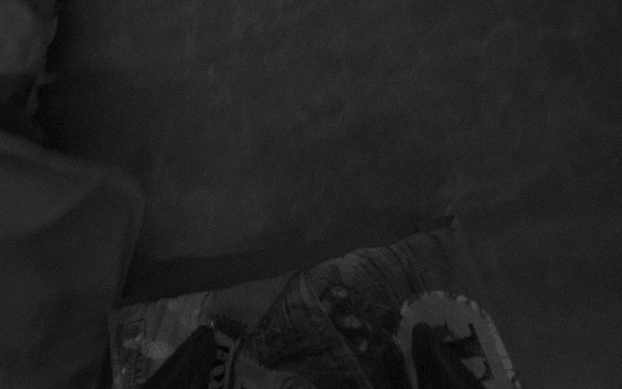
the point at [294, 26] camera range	0.123 meters
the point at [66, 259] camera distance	0.089 meters
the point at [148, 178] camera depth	0.125 meters
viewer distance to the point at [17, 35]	0.110 meters
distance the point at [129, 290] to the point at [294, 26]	0.136 meters
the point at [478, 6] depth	0.116 meters
